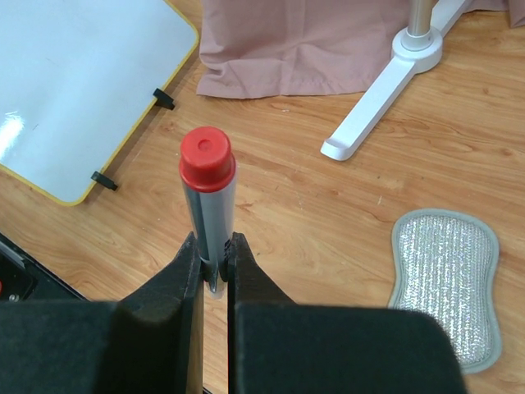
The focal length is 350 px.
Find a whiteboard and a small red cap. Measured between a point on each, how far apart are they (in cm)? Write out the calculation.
Whiteboard: at (28, 75), depth ≈ 46.9 cm
Small red cap: at (207, 163), depth ≈ 6.1 cm
Gap across the image ≈ 31.2 cm
Depth gap = 46.9 − 6.1 = 40.8 cm
Distance = √(gap across the image² + depth gap²) = √(31.2² + 40.8²) = 51.4 cm
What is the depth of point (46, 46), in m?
0.477
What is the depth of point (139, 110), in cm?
54.0
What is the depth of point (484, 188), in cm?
36.7
